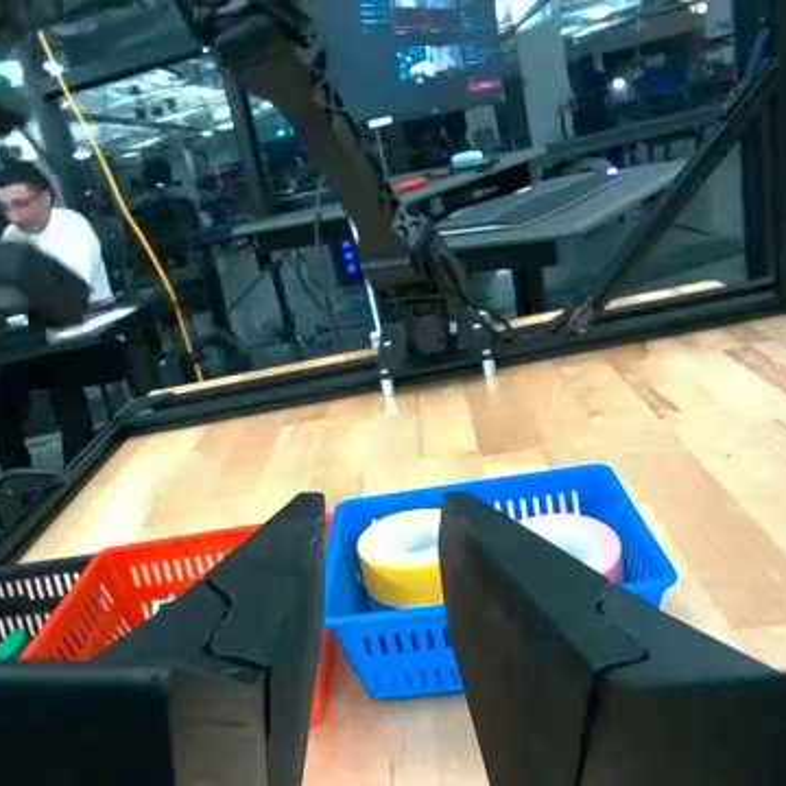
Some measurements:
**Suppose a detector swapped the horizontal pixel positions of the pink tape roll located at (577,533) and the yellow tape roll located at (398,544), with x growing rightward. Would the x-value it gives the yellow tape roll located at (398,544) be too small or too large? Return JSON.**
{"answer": "too large"}

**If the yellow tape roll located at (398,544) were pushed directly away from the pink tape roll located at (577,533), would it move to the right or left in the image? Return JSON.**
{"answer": "left"}

